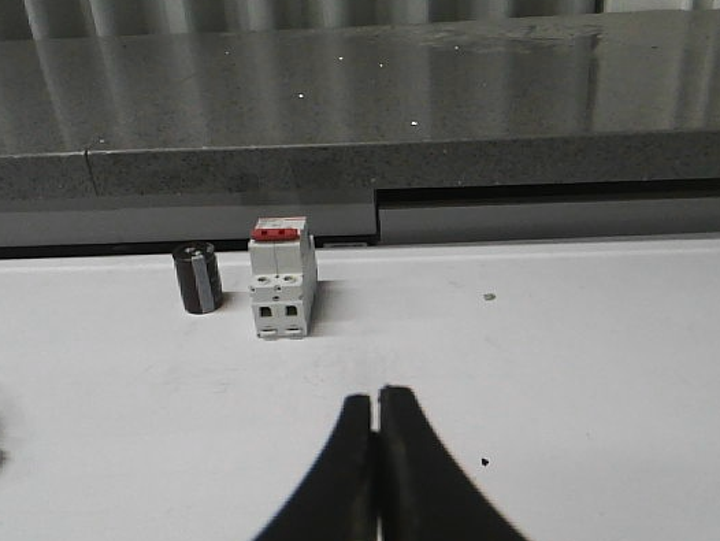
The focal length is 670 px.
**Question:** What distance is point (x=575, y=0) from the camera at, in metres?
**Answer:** Point (x=575, y=0) sits about 1.04 metres away.

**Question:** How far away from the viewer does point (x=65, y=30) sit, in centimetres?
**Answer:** The camera is 112 centimetres from point (x=65, y=30).

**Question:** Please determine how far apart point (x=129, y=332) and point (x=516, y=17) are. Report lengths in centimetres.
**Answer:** They're about 83 centimetres apart.

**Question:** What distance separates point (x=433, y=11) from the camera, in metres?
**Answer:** That's 1.07 metres.

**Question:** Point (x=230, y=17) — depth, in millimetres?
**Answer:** About 1109 millimetres.

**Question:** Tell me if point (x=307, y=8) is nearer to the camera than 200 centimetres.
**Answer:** Yep.

